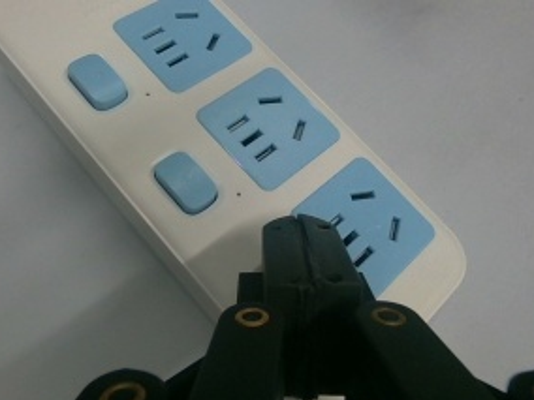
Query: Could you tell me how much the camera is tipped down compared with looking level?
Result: 64°
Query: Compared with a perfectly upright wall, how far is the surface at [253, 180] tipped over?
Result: 89°
